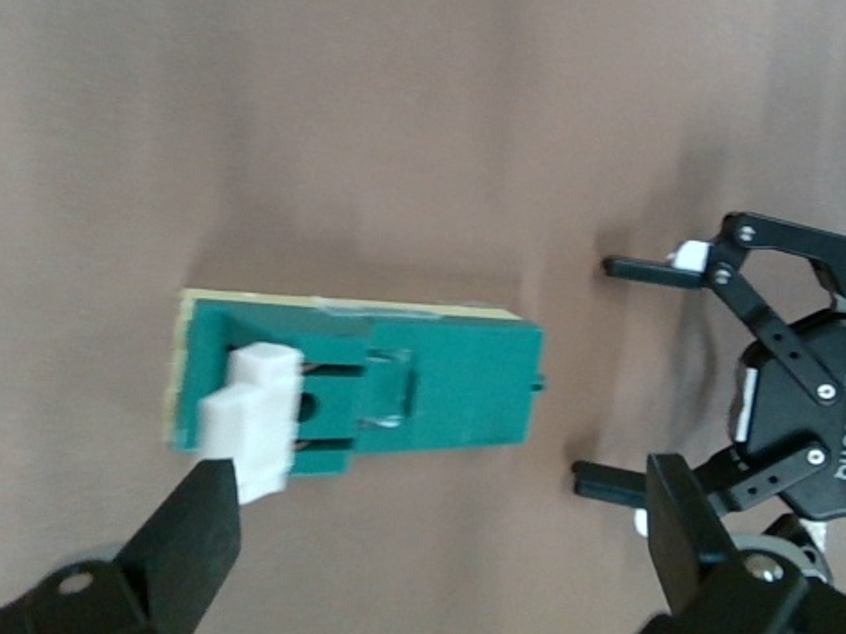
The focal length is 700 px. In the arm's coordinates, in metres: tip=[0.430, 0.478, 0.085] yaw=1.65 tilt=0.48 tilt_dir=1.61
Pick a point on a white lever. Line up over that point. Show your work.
White lever: pixel (254, 421)
Where the gripper would land: (367, 387)
Offset right in the picture ≈ -0.038 m
Offset up in the picture ≈ 0.010 m (measured parallel to the ground, though from here the point appears below the landing spot)
Picture right, in the arm's axes = (cos(yaw), sin(yaw)) = (cos(1.65), sin(1.65)) = (-0.079, 0.997)
Picture up, in the arm's axes = (-sin(yaw), cos(yaw)) = (-0.997, -0.079)
Move = offset right × picture right + offset up × picture up = -0.038 × (-0.079, 0.997) + 0.010 × (-0.997, -0.079) = (-0.007, -0.039) m
New position = tip + move = (0.430, 0.478) + (-0.007, -0.039) = (0.423, 0.439) m
Length of the move = √((-0.007)² + (-0.039)²) = 0.040 m
Lined up before moving (within 0.02 m)? 0.040 ≥ 0.02, so no
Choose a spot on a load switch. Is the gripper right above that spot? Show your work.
Load switch: pixel (431, 383)
Where the gripper would land: (367, 387)
Offset right in the picture ≈ 0.023 m
Offset up in the picture ≈ -0.005 m
Picture right, in the arm's axes = (cos(yaw), sin(yaw)) = (cos(1.65), sin(1.65)) = (-0.079, 0.997)
Picture up, in the arm's axes = (-sin(yaw), cos(yaw)) = (-0.997, -0.079)
Move = offset right × picture right + offset up × picture up = 0.023 × (-0.079, 0.997) + (-0.005) × (-0.997, -0.079) = (0.003, 0.023) m
New position = tip + move = (0.430, 0.478) + (0.003, 0.023) = (0.433, 0.501) m
Length of the move = √(0.003² + 0.023²) = 0.023 m
Lined up (within 0.02 m)? 0.023 ≥ 0.02, so no
